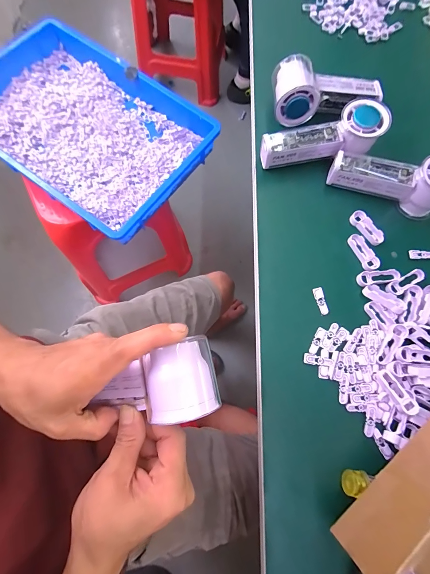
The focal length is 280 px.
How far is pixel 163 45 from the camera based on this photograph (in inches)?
54.05

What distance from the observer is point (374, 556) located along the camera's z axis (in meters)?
0.207

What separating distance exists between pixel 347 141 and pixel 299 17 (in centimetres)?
27.5

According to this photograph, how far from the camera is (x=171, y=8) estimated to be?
4.018ft

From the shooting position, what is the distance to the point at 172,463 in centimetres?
20.8

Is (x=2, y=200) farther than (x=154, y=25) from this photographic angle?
Yes

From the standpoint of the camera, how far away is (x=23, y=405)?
0.211 m

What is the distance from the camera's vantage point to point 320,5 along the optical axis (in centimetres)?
48.8

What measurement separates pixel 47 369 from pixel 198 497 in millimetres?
306

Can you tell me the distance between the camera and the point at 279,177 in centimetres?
40.0

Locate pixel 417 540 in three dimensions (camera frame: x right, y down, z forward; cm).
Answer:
(14.8, 18.6, 19.6)

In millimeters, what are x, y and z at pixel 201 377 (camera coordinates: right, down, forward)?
(-10, 71, 214)

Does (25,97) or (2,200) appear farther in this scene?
(2,200)

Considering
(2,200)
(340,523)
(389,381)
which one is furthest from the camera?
(2,200)

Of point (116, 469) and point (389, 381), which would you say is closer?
point (116, 469)

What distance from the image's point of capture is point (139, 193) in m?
0.657

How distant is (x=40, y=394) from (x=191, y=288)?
0.384 meters

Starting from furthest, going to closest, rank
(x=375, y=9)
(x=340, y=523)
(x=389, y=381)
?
(x=375, y=9) > (x=389, y=381) > (x=340, y=523)

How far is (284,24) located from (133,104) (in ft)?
1.351

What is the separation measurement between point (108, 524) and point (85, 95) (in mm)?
860

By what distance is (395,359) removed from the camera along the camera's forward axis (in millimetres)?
314

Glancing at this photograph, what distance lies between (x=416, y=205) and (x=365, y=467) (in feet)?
1.070

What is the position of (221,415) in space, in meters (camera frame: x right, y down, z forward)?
(0.014, 0.280, 0.593)
